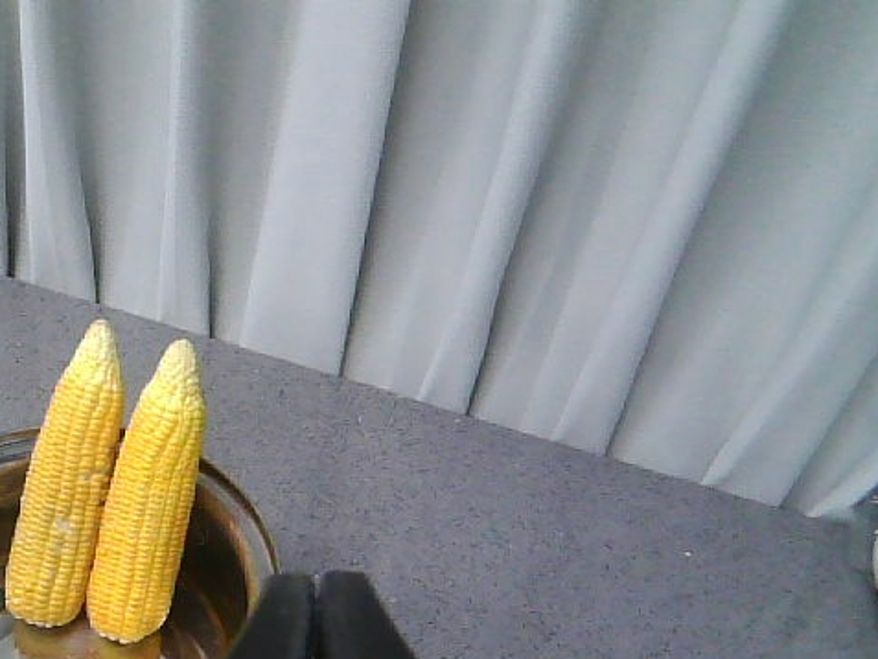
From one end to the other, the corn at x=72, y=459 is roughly 17.9 cm.
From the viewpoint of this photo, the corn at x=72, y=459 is 51.1 cm away.
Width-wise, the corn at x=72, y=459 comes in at 4.4 cm.
